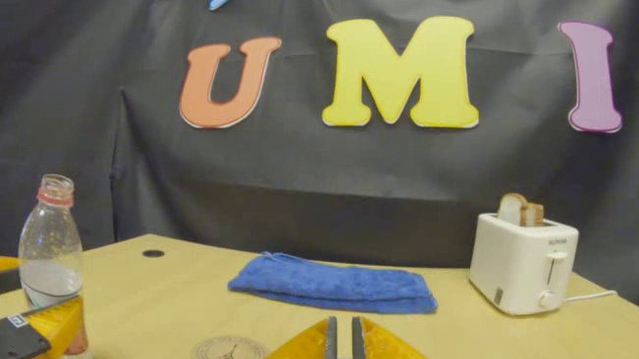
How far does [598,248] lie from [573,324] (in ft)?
1.010

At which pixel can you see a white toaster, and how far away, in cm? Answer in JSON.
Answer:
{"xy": [523, 262], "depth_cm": 38.4}

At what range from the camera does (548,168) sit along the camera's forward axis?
0.540 m

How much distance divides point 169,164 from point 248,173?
11.40 inches

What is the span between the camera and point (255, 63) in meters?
0.818

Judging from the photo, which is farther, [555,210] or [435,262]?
[435,262]

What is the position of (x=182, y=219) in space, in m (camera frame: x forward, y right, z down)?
(0.876, -0.416, 0.134)

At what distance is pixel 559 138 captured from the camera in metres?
0.519

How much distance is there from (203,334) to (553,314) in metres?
0.550

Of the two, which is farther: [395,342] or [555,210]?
[555,210]

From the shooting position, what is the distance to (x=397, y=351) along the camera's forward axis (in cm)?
10.3

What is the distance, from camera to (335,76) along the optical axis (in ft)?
2.413

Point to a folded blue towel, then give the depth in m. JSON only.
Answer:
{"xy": [330, 283], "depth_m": 0.535}

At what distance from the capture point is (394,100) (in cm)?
68.0

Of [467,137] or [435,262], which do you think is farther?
[435,262]

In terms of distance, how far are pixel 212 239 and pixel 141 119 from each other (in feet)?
1.666

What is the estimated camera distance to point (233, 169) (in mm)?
797

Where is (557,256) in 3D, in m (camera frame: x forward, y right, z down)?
(0.349, 0.344, 0.130)

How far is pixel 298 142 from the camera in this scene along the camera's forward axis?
2.463ft
